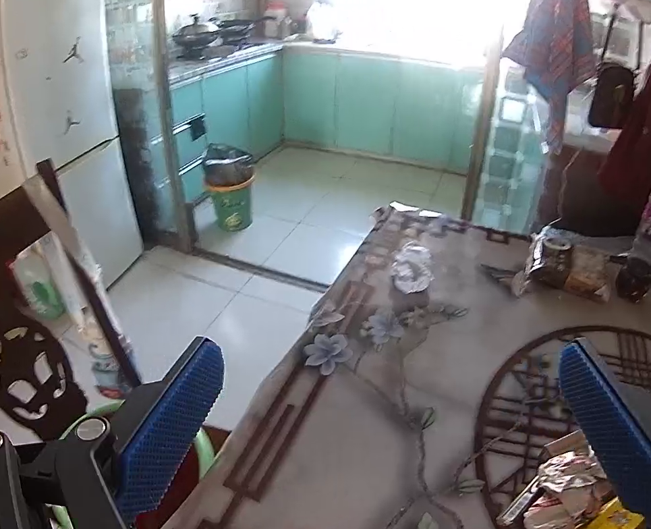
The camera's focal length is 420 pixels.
The range from the camera to the spot at x=445, y=310 is 0.57 meters.
The image puts the spot at x=305, y=429 at a depth of 0.42 meters.
Of the spot at x=129, y=187 and the spot at x=54, y=114, the more distant from the viewpoint is the spot at x=129, y=187.
The distance between the lens and the spot at x=612, y=81 is 0.80 meters.
Of the spot at x=220, y=276 and the spot at x=314, y=48, the one farther from the camera is the spot at x=314, y=48.
The direct distance between the spot at x=445, y=310 and the spot at x=54, y=114 works out to 1.48 meters.
